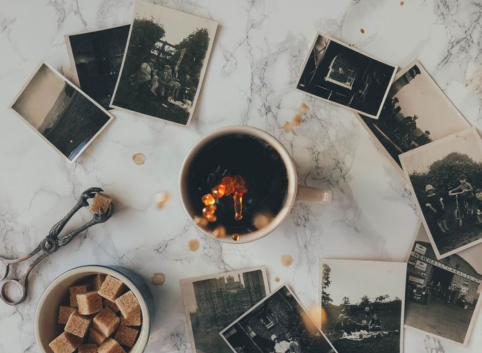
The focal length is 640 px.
The z-distance from the camera to the black coffee in mug at (246, 167) is 49.5 centimetres.
In camera coordinates, the photo of group of people sitting at (162, 83) has a depth of 52.0 centimetres.
From the lens, the vintage black and white photograph at (413, 115) is about 51.6 centimetres away.
The range from the camera to the white ceramic coffee mug at (292, 182) is 46.1 centimetres.
The depth of the spot at pixel (47, 168) is 52.6 centimetres.
The camera is separated from the photograph with white border at (442, 291) by 52.0 centimetres.
